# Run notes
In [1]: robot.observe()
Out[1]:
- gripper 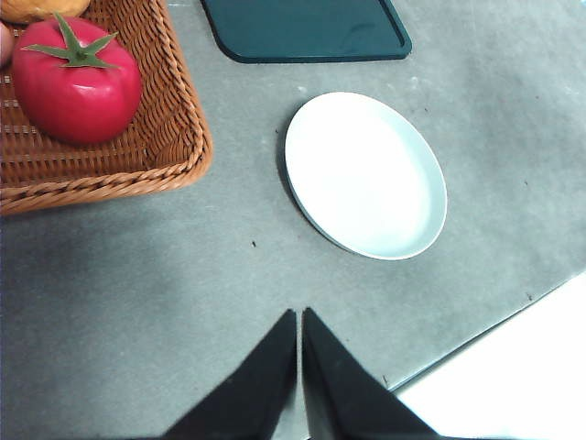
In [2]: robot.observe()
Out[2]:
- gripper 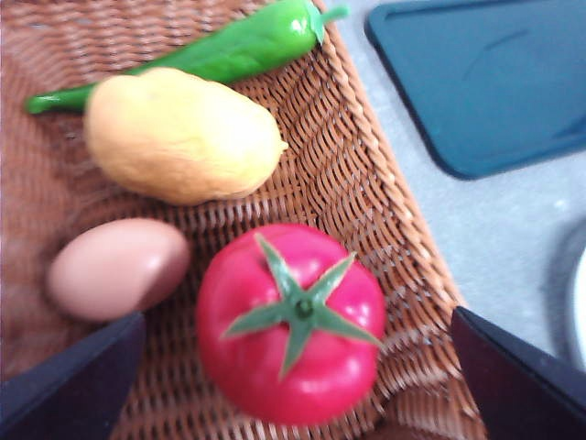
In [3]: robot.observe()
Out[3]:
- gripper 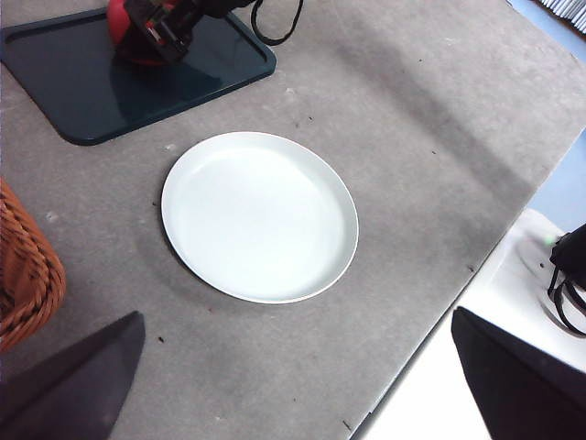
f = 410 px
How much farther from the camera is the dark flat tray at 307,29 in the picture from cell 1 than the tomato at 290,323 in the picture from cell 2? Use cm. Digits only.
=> 33.0
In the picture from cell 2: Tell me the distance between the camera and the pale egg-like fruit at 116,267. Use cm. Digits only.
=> 18.2
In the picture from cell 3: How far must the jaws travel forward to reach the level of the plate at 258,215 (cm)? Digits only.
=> 27.4
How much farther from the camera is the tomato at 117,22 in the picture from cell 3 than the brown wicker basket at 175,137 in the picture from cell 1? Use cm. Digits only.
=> 10.3
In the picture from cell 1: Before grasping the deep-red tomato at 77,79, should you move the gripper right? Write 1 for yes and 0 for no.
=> 0
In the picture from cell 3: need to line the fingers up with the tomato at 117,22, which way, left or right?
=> left
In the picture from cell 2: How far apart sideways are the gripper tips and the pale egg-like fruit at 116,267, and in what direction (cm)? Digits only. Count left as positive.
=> +8.1
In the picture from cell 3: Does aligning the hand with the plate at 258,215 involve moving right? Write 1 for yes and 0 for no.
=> 0
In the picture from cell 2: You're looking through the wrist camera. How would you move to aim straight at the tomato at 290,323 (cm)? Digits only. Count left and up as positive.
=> +0.4, -1.7
